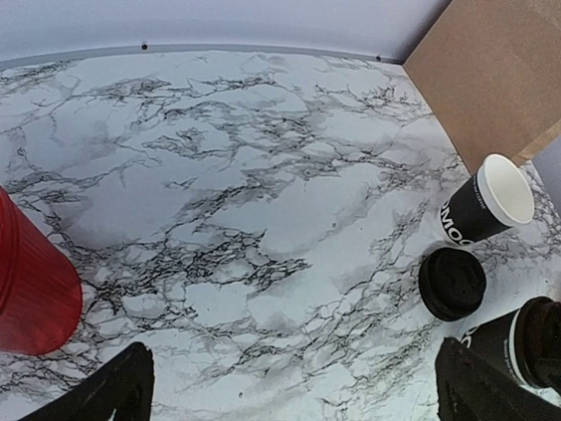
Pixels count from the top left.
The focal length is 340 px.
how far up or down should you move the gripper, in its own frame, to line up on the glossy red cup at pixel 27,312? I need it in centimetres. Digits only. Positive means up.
-4
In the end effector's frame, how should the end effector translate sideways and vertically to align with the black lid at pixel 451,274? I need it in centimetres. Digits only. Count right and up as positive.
(18, -14)
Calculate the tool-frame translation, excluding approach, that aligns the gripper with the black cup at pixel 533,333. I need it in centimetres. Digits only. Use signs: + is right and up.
(21, -12)
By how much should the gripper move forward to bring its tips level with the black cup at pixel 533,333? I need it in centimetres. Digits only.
9
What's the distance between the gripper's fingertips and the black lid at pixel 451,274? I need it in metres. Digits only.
0.31
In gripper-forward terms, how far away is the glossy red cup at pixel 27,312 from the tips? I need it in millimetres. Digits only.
44
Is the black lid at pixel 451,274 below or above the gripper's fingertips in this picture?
above
